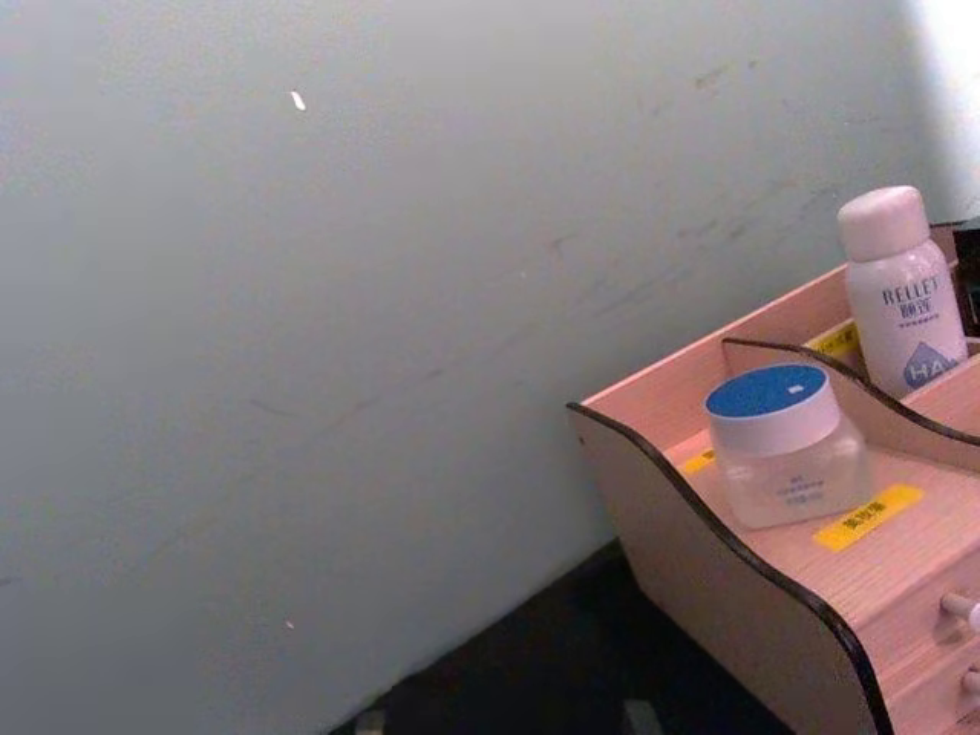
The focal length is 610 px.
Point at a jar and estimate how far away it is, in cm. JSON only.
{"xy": [790, 452], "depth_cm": 33.4}
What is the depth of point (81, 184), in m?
0.346
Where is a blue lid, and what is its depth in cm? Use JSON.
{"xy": [763, 391], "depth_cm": 34.7}
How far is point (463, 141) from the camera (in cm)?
41.1
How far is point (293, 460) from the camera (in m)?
0.407
